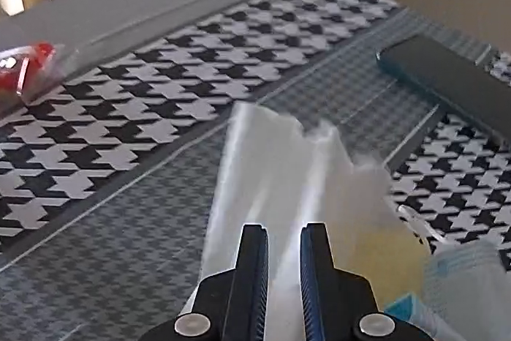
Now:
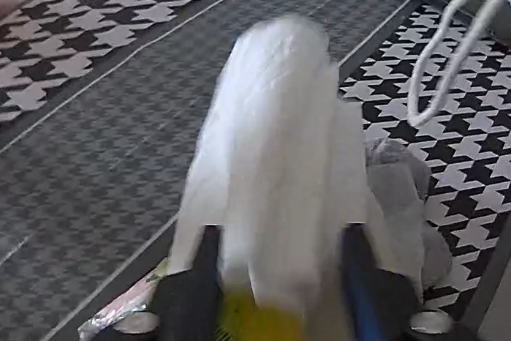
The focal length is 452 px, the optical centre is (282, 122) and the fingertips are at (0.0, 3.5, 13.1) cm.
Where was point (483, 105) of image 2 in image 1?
[496, 222]
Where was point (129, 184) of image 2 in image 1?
[175, 285]
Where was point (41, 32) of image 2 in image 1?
[85, 115]
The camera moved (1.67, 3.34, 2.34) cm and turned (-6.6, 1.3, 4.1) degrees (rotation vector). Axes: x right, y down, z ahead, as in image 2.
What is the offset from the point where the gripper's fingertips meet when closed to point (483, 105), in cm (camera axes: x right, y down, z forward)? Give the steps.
Match in image 1: (496, 222)
Lens distortion: too large to triangulate
Depth ≈ 24.7 cm
Right of the camera ≈ 11.8 cm
Down from the camera ≈ -1.0 cm
Offset = (right, down, depth) − fingertips = (11.8, -1.0, 24.7) − (0.0, 3.5, 13.1) = (11.8, -4.5, 11.6) cm
If I closed now, would that point be between the fingertips? no
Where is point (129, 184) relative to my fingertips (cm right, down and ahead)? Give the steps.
Match in image 1: (175, 285)
Lens distortion: too large to triangulate
Depth ≈ 19.9 cm
Right of the camera ≈ -7.1 cm
Down from the camera ≈ 2.9 cm
Offset = (right, down, depth) − fingertips = (-7.1, 2.9, 19.9) − (0.0, 3.5, 13.1) = (-7.1, -0.6, 6.8) cm
If I closed now, would that point be between the fingertips? no
